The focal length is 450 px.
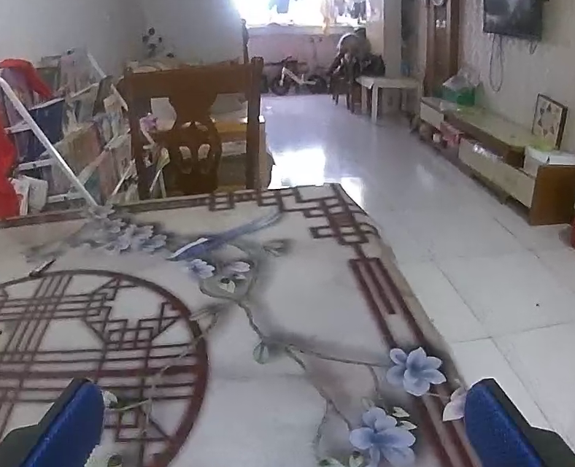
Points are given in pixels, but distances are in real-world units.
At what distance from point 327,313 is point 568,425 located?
117.5 centimetres

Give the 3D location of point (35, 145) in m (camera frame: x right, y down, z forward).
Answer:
(-0.713, -0.259, 1.116)

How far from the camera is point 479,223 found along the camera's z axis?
2.420 meters

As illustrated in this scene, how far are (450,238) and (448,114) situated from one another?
1.521 m

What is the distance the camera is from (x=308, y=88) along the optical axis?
558.2cm

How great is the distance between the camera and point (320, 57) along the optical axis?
5.416 meters

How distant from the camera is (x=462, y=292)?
1824 millimetres

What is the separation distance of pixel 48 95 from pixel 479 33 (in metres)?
3.395

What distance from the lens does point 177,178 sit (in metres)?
1.337

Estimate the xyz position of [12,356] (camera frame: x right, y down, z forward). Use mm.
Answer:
(-311, 135, 425)

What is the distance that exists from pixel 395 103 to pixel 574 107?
250.2 cm

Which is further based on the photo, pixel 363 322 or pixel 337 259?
pixel 337 259

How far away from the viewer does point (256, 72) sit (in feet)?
4.019

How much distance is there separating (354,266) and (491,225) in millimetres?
2113

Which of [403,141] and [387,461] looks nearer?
[387,461]

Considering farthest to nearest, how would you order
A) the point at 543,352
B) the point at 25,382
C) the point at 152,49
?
the point at 152,49
the point at 543,352
the point at 25,382

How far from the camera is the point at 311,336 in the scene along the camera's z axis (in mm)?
458

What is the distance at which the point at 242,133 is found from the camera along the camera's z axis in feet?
6.823

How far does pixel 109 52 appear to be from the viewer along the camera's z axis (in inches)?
94.01

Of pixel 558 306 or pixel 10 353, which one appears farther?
pixel 558 306

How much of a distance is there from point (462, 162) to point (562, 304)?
66.74 inches

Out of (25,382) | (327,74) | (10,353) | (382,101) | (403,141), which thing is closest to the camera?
(25,382)

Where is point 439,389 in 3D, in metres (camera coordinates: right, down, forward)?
(0.141, 0.142, 0.379)
